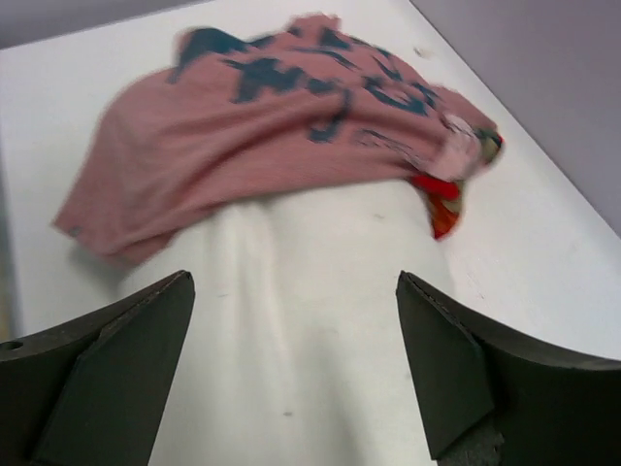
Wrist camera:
Report the depth value at the pillowcase @ (242, 126). Report lengths in millimetres. Answer: 302
depth from camera for the spot at pixel (84, 83)
Report lengths in millimetres. Answer: 565
distance the spot at pixel (456, 244) and the pillowcase @ (242, 126)
Report lengths in millimetres. Answer: 298
what depth is the pillow @ (291, 330) at
Report lengths in millimetres. Answer: 245
depth of the spot at pixel (106, 377)
Report lengths in millimetres. Answer: 86
How much extra distance from the camera does the spot at pixel (538, 78) have compared with the spot at pixel (7, 299) (millimetres)? Answer: 85
How far is the spot at pixel (501, 235) from where the picture was taken (millimetres)? Answer: 470
